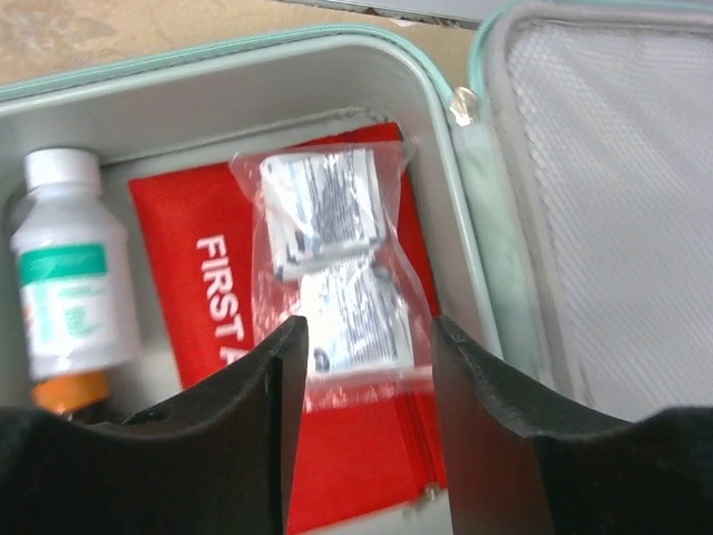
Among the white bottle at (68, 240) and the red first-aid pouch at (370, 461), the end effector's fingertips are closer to the red first-aid pouch.
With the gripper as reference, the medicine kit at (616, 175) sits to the right.
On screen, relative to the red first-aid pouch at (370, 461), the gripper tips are higher.
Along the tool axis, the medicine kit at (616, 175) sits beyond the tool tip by 0.08 m.
